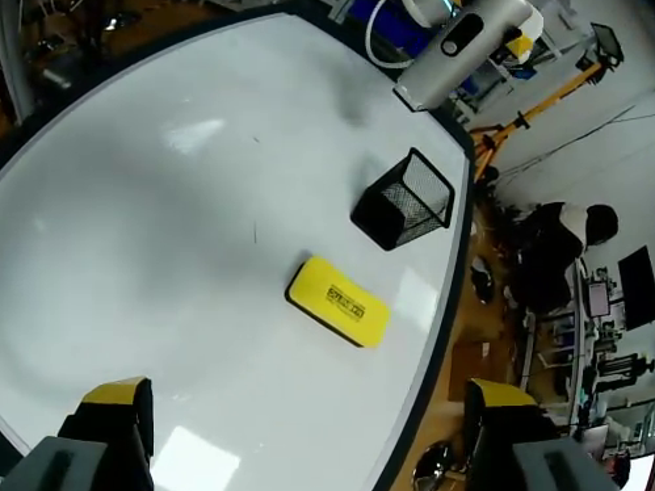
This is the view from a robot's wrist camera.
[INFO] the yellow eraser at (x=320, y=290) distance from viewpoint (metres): 0.27
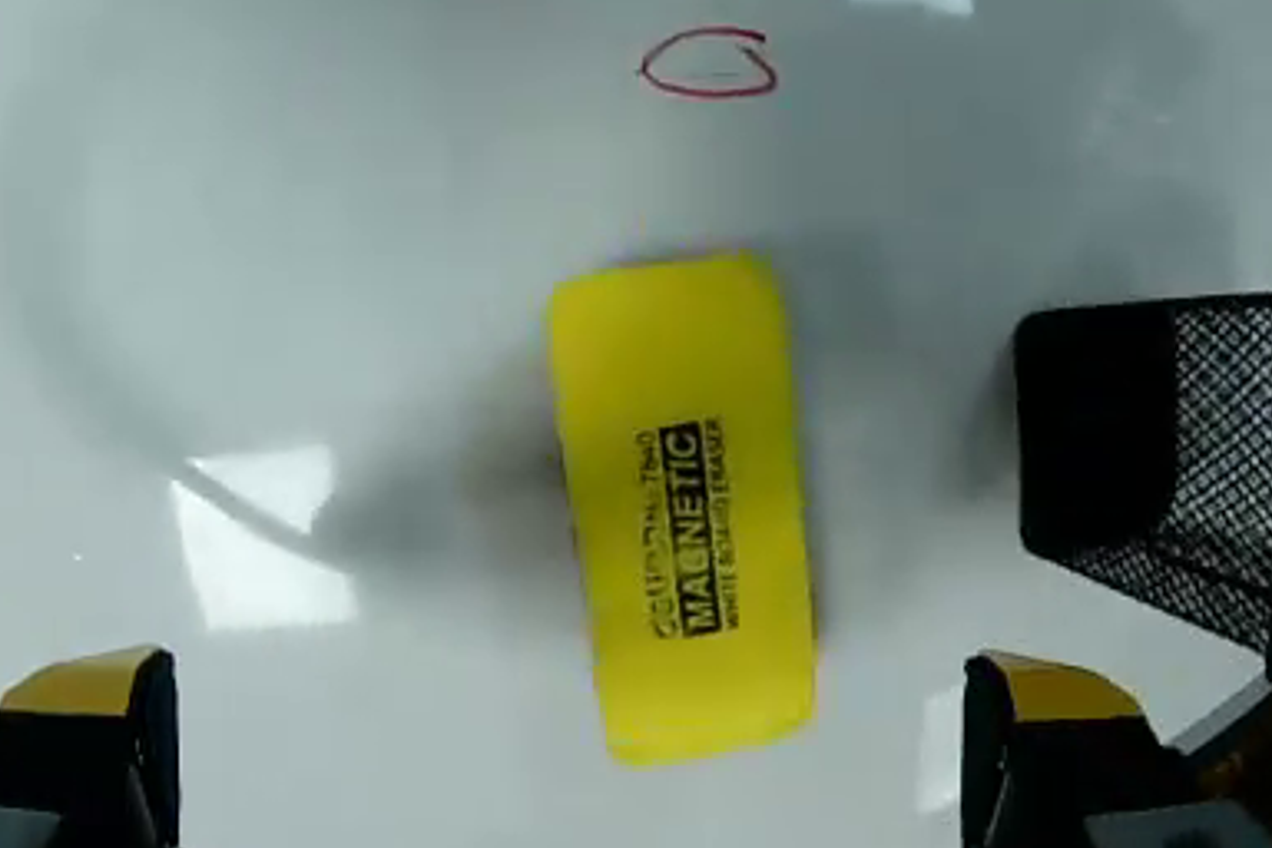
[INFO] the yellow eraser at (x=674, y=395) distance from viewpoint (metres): 0.14
